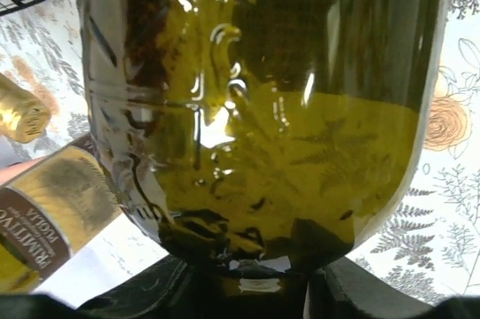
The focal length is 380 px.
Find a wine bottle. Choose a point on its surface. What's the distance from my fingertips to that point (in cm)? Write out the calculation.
Where the fingertips would meet: at (261, 230), depth: about 14.9 cm
Wine bottle: at (261, 65), depth: about 6.4 cm
Forward = object depth - fingertip depth = 6.4 - 14.9 = -8.5 cm
Right of the fingertips: about 0.1 cm
Down from the fingertips: about -3.8 cm
Total distance = sqrt(forward^2 + right^2 + down^2) = sqrt((-8.5)^2 + 0.1^2 + (-3.8)^2) = 9.3 cm
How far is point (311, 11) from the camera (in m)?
0.06
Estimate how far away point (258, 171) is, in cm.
7.0
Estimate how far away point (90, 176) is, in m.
0.29
